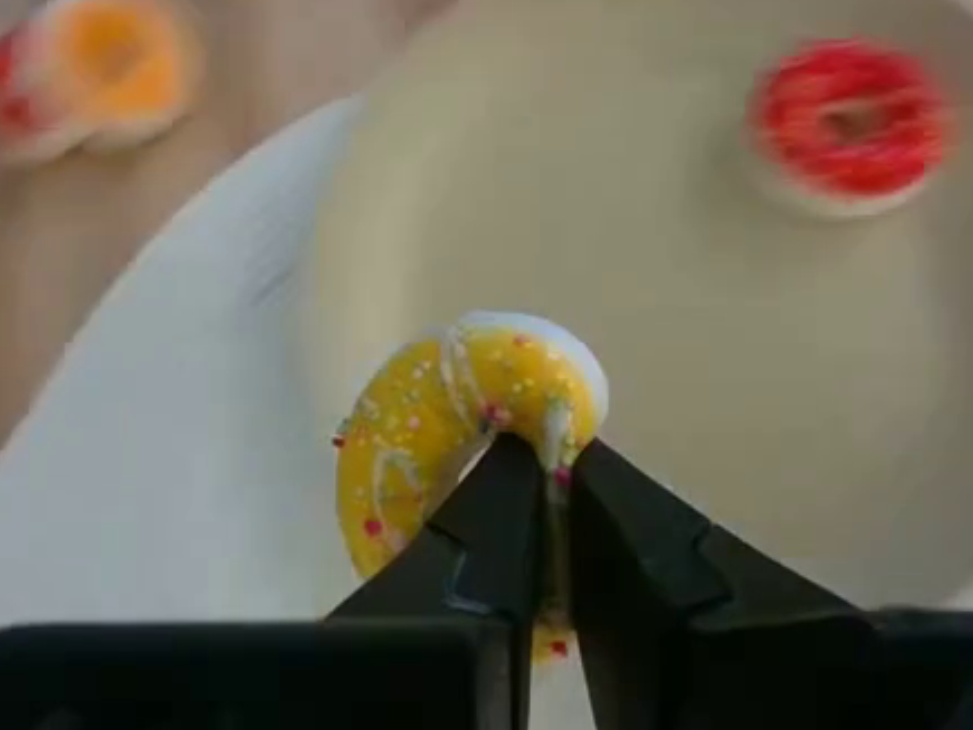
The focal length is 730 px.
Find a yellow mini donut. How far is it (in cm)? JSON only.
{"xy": [482, 381], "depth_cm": 10.2}
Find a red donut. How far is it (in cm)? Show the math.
Location: (848, 113)
Opposite edges: (790, 58), (916, 185)
Size in pixels = sqrt((916 - 790)**2 + (185 - 58)**2) = 179 px
Physical size ~ 4.6 cm
Depth = focal length * physical size / size in pixels = 730 * 4.6 / 179 = 18.8 cm
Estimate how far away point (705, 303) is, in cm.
19.6
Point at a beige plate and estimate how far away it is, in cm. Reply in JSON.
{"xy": [860, 366], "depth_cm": 18.4}
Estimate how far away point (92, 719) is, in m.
0.036
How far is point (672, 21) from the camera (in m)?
0.212
